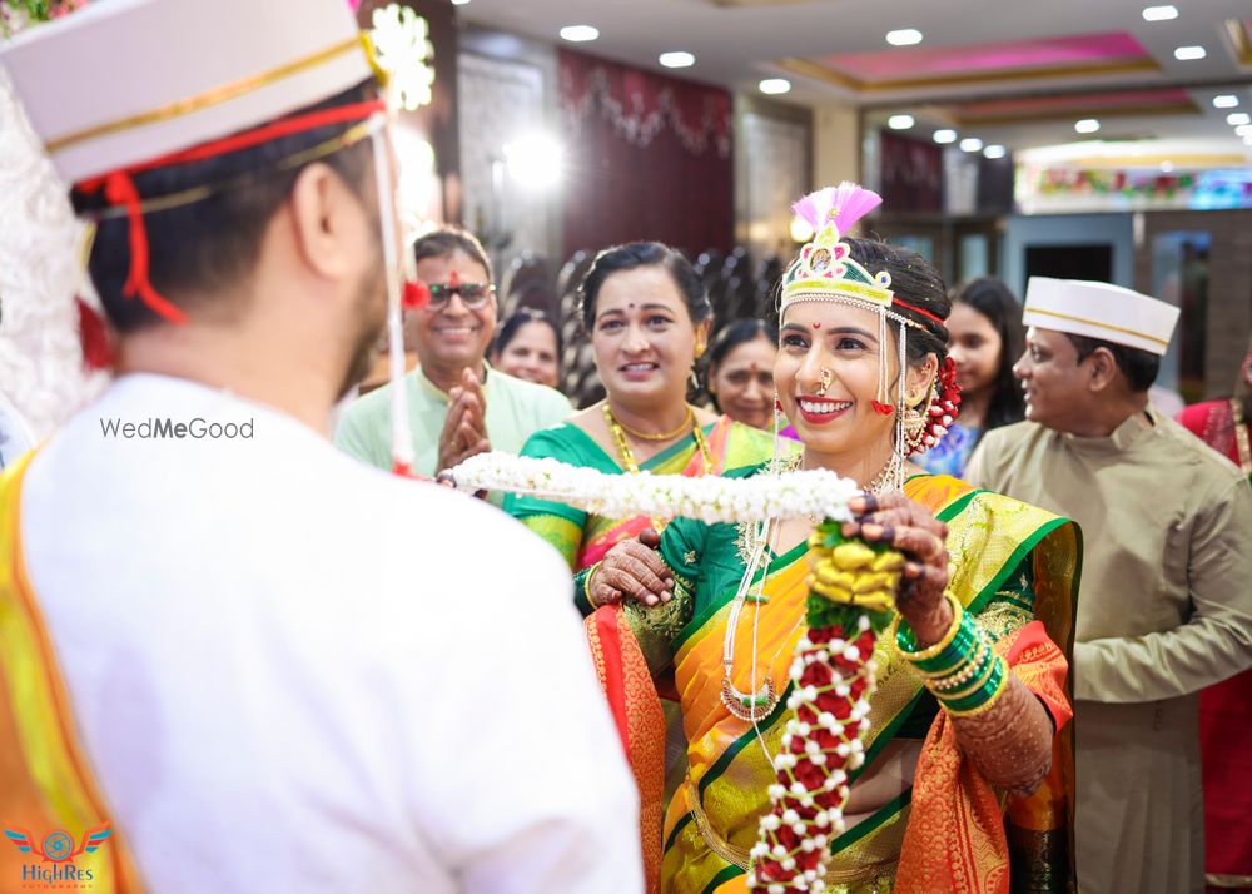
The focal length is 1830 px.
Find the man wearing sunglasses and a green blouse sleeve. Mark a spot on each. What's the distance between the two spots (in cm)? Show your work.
Man wearing sunglasses: at (453, 372), depth ≈ 311.3 cm
Green blouse sleeve: at (549, 511), depth ≈ 254.4 cm
Gap in the image plane ≈ 28.6 cm
Depth gap = 311.3 - 254.4 = 56.9 cm
Distance = sqrt(gap in the image plane^2 + depth gap^2) = sqrt(28.6^2 + 56.9^2) = 63.7 cm
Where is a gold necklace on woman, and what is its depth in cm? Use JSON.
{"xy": [672, 435], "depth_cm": 277.1}
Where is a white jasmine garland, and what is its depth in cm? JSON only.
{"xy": [661, 488], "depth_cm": 174.5}
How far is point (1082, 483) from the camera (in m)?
2.80
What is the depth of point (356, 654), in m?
1.35
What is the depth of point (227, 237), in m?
1.38
